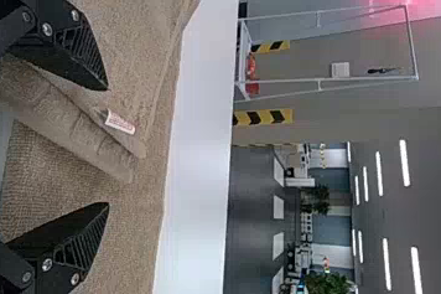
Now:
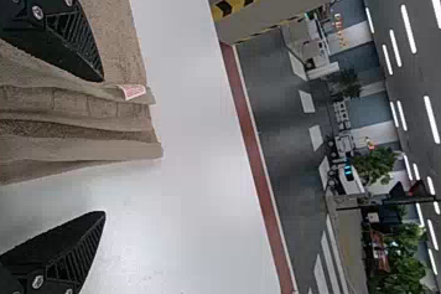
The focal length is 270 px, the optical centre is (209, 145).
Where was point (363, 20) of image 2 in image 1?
[343, 148]
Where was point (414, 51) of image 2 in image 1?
[381, 194]
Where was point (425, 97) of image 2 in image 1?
[384, 239]
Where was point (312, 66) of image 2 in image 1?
[291, 174]
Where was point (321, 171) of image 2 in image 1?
[274, 282]
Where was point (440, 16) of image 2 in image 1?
[406, 174]
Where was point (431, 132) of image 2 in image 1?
[384, 276]
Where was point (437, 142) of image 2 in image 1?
[389, 289]
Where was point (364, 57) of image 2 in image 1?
[338, 180]
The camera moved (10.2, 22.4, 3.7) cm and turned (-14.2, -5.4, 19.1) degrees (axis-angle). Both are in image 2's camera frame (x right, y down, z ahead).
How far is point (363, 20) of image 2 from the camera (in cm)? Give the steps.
Same point in image 1: (343, 148)
Lens distortion: small
Without the rotation = (343, 148) rotated by (14.2, 5.4, -19.1) degrees = (365, 25)
Parallax in y = 25 − 20 = 5 px, too small to triangulate
Depth by eye ≈ 1141.6 cm
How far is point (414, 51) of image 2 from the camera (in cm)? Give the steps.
Same point in image 1: (381, 194)
Lens distortion: small
Without the rotation = (381, 194) rotated by (14.2, 5.4, -19.1) degrees = (417, 61)
Parallax in y = 61 − 51 = 10 px
Pixels from centre = 61 − 145 = -84 px
Depth = (focal length × move down − pixels from centre × move ahead) ÷ parallax = (270 × 22.4 − (-84) × 3.7) ÷ 10 = (6048 − (-310.8)) ÷ 10 = 6358.8 ÷ 10 = 635.9 cm
